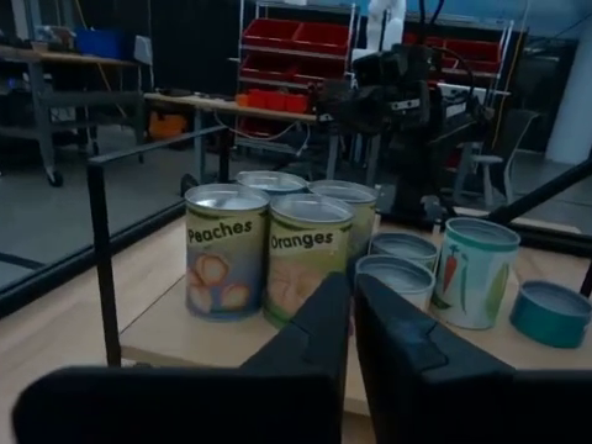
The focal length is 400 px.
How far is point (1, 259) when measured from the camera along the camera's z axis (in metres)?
2.318

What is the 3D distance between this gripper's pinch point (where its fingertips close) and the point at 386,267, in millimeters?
244

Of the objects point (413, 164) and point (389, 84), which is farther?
point (413, 164)

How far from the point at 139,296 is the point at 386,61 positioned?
1.456 ft

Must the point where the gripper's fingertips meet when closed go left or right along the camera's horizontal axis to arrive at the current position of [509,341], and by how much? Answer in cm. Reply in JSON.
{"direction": "right", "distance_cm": 17.7}

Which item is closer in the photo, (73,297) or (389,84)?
(73,297)

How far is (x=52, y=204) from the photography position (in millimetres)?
3137

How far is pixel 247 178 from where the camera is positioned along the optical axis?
400 millimetres

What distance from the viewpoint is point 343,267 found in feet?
1.006

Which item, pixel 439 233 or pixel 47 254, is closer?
pixel 439 233

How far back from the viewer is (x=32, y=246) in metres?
2.471

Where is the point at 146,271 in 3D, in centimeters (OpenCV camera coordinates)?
(-18.0, 6.0, 49.2)

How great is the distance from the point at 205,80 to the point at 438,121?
396.5 centimetres

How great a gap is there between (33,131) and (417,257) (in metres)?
3.988

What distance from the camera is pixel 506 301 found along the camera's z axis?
41.4cm

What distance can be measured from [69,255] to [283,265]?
1.002ft

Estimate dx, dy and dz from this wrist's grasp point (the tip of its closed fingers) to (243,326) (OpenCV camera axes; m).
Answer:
(-0.060, 0.067, 0.227)

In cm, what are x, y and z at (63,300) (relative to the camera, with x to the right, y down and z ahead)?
(-24.0, 8.1, 42.5)

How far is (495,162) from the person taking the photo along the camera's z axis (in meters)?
2.661

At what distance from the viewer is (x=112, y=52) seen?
398.6cm

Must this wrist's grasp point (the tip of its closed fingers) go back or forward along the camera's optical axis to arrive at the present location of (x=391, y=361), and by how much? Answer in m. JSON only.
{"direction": "back", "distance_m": 0.037}

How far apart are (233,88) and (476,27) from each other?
8.321 feet

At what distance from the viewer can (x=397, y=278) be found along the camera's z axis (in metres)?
0.331

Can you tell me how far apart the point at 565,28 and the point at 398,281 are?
15.635ft

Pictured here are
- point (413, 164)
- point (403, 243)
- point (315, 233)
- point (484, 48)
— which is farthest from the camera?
point (484, 48)

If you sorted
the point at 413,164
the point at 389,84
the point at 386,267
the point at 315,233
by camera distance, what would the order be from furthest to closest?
the point at 413,164 → the point at 389,84 → the point at 386,267 → the point at 315,233

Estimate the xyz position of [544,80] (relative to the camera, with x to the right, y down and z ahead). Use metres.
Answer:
(2.592, -1.473, 3.986)
